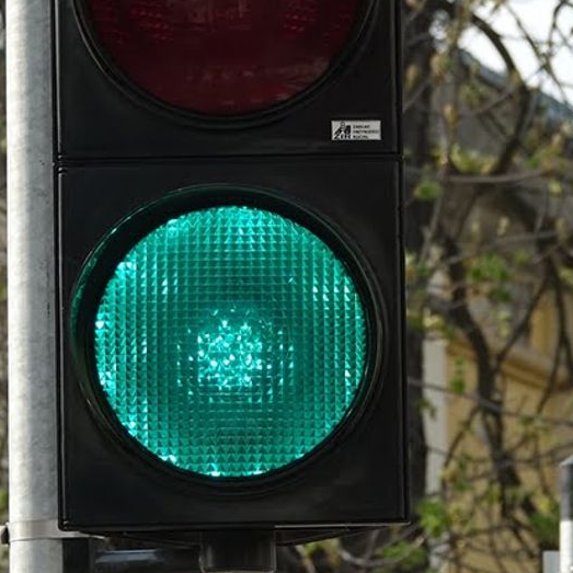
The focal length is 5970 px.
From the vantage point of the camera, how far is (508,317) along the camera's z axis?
21.3 meters

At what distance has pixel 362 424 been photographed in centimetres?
650

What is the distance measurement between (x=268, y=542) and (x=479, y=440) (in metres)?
16.7

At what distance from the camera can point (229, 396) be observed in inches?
257

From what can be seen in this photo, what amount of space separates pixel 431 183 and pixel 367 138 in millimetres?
11804

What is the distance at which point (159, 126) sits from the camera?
665 cm

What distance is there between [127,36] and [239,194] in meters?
0.24

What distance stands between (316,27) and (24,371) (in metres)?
0.60

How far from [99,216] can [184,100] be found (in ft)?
0.54

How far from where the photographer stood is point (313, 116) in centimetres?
662

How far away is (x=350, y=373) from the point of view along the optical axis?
21.5 ft

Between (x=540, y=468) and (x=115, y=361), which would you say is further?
(x=540, y=468)

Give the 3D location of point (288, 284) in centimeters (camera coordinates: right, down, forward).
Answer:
(0, 0, 655)

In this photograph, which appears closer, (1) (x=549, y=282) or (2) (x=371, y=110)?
(2) (x=371, y=110)

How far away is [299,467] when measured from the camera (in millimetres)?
6497

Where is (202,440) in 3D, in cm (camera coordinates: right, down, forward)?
(-9, 17, 652)

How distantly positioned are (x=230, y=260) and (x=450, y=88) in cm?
1486

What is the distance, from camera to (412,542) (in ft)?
60.3

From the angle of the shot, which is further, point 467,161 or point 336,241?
point 467,161

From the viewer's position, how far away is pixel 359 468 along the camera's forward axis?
6496 millimetres

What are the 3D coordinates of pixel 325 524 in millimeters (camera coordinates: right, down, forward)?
(43, 257, 6469)
